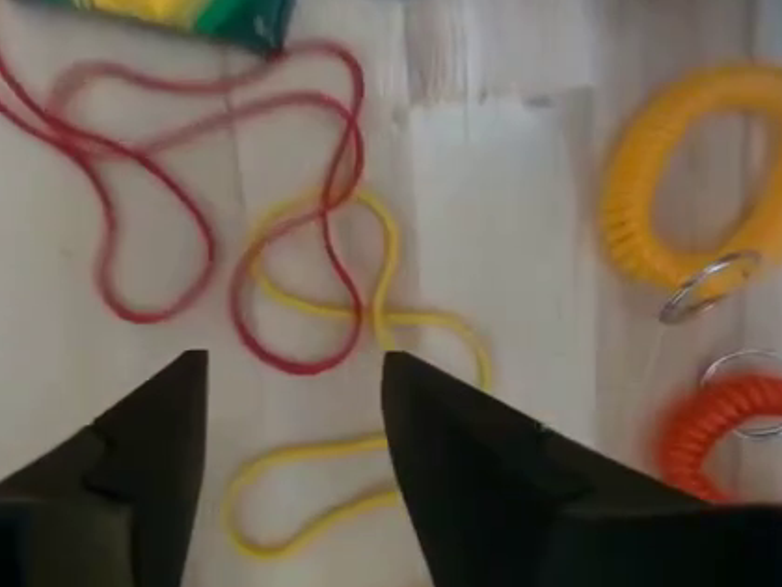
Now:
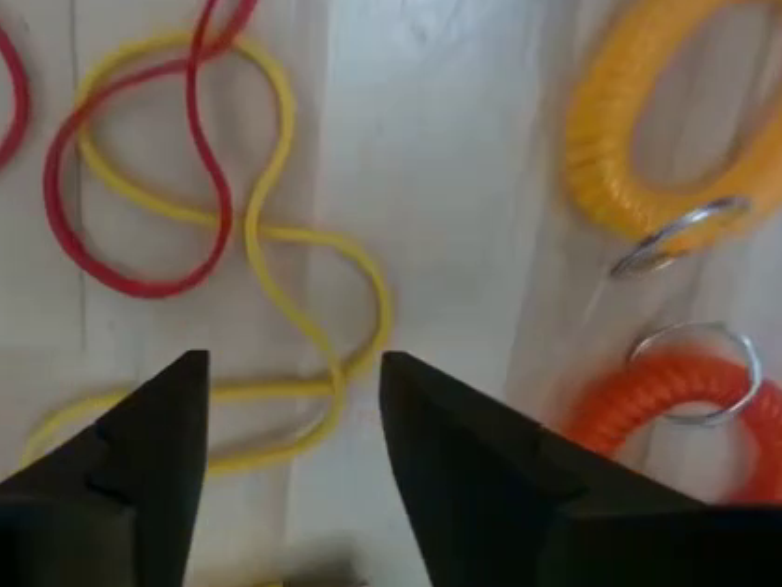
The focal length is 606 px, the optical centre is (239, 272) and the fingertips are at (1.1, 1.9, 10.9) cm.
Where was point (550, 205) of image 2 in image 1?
[601, 275]
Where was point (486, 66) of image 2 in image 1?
[532, 180]
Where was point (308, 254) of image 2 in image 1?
[422, 332]
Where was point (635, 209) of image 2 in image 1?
[666, 269]
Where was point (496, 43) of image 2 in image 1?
[536, 164]
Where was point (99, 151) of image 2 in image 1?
[265, 277]
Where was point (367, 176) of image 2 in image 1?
[458, 270]
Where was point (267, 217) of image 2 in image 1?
[388, 308]
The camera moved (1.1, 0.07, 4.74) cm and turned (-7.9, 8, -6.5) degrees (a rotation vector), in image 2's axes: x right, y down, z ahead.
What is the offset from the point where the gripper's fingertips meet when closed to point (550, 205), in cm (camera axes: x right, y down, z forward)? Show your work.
Match in image 1: (601, 275)
Lens distortion: small
With the camera's turn undone = (601, 275) rotated by (7.9, -8, 6.5) degrees = (498, 228)
Parallax in x = 498 - 550 = -52 px
Pixels from centre = 498 - 239 = 259 px
Depth = (focal length × move right - pixels from centre × move ahead) / parallax = (606 × 1.1 - 259 × 4.74) / (-52) = (666.6 - 1227.66) / (-52) = -561.06 / (-52) = 10.8 cm
Right of the camera = (x - centre x) × depth / focal length = (550 - 239) × 10.8 / 606 = 5.5 cm
Down from the camera = (y - centre y) × depth / focal length = (205 - 272) × 10.8 / 606 = -1.2 cm
From the fingertips = (right, down, depth) - fingertips = (5.5, -1.2, 10.8) - (1.1, 1.9, 10.9) = (4.4, -3.1, -0.1) cm
Between the fingers? no
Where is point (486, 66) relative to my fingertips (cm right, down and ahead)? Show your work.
Match in image 1: (532, 180)
Lens distortion: small
With the camera's turn undone = (532, 180) rotated by (7.9, -8, 6.5) degrees = (453, 129)
Parallax in y = 129 - 66 = 63 px
Pixels from centre = 129 - 272 = -143 px
Depth = (focal length × move down - pixels from centre × move ahead) / parallax = (606 × 0.07 - (-143) × 4.74) / 63 = (42.42 - (-677.82)) / 63 = 720.24 / 63 = 11.4 cm
Right of the camera = (x - centre x) × depth / focal length = (486 - 239) × 11.4 / 606 = 4.6 cm
Down from the camera = (y - centre y) × depth / focal length = (66 - 272) × 11.4 / 606 = -3.9 cm
From the fingertips = (right, down, depth) - fingertips = (4.6, -3.9, 11.4) - (1.1, 1.9, 10.9) = (3.5, -5.8, 0.5) cm
Between the fingers? no
